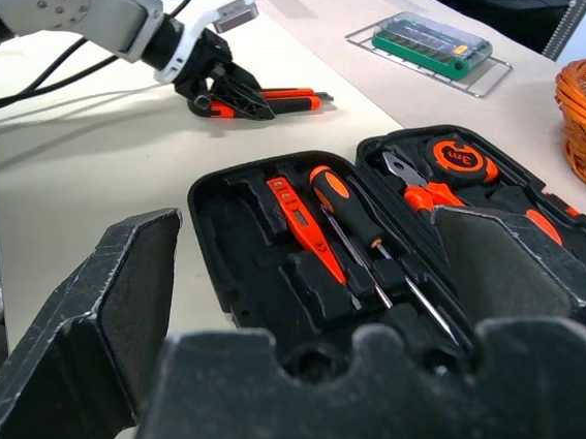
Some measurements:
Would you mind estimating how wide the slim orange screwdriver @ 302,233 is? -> 1.9 cm
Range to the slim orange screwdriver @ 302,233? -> 27.7 cm
